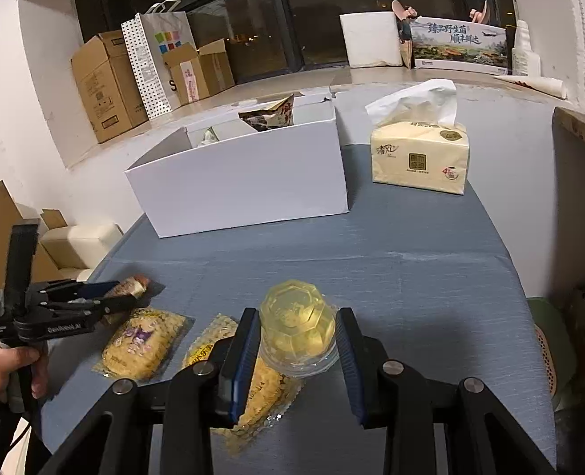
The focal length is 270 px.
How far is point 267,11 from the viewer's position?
75.7cm

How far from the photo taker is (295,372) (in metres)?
0.121

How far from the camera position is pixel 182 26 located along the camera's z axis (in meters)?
0.768

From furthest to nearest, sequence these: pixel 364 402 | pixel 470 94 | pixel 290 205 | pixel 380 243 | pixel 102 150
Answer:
pixel 102 150
pixel 470 94
pixel 290 205
pixel 380 243
pixel 364 402

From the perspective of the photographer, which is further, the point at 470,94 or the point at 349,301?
the point at 470,94

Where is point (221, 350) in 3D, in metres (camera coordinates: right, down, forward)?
(-0.026, 0.041, 0.092)

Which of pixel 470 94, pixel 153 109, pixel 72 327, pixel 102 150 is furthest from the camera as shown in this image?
pixel 153 109

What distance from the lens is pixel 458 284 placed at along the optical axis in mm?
215

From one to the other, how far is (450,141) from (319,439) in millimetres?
337

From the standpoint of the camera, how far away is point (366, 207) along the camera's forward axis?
33.7cm

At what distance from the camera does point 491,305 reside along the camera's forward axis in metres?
0.187

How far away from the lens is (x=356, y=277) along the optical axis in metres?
0.252

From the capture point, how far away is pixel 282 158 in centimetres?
29.4

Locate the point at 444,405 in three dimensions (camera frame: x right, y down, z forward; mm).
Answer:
(44, 49, 60)

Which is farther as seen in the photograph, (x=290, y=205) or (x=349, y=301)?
(x=290, y=205)

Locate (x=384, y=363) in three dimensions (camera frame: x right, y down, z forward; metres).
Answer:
(0.029, 0.040, 0.077)

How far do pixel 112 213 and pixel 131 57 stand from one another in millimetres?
547

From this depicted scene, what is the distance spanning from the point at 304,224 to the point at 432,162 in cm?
18.5

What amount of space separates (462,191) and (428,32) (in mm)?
547

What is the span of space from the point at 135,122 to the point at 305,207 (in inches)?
31.26

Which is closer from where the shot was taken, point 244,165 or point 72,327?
point 72,327

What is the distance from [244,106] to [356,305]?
0.434m

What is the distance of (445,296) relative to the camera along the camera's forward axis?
0.686 ft
